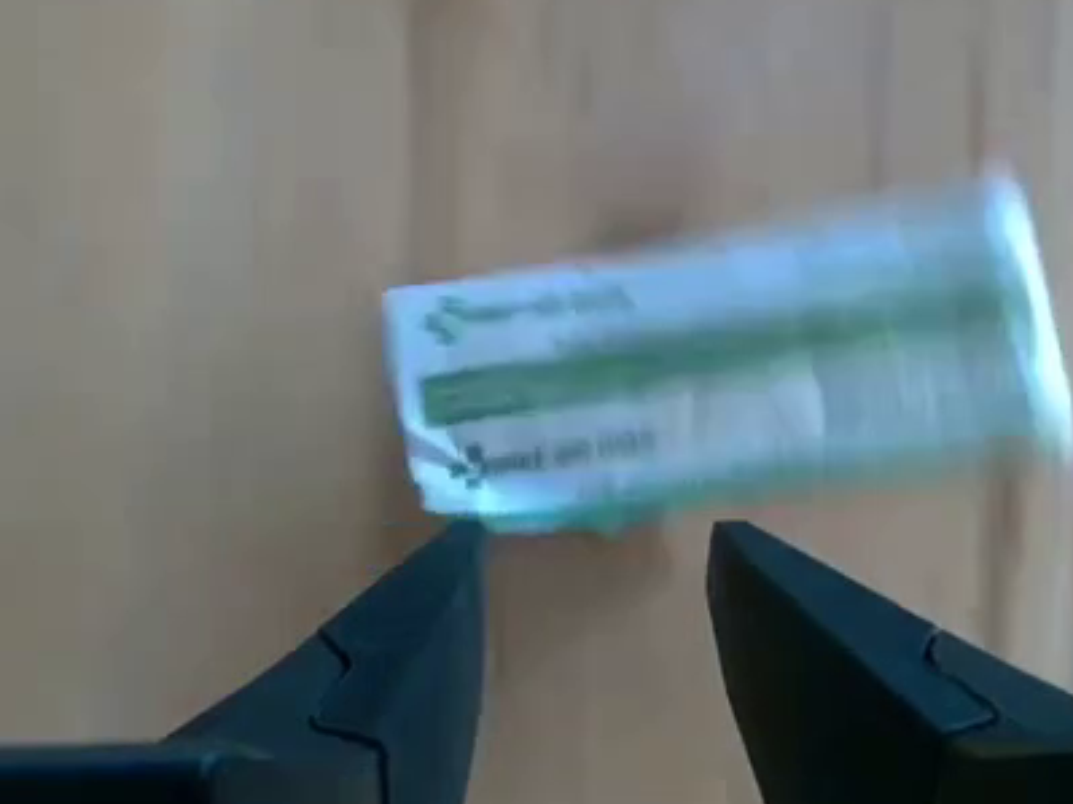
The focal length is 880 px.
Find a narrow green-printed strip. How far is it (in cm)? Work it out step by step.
Position in the image: (506, 388)
Edge pixels: (424, 404), (1020, 299)
Size in the image = √((1020 - 424)² + (404 - 299)²) = 605 px
Real size ≈ 8.4 cm
Distance = focal length · real size / size in the image = 880 · 8.4 / 605 = 12.2 cm
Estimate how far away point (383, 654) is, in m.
0.070
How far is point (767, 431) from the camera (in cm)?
11.9
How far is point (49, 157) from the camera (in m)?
0.119
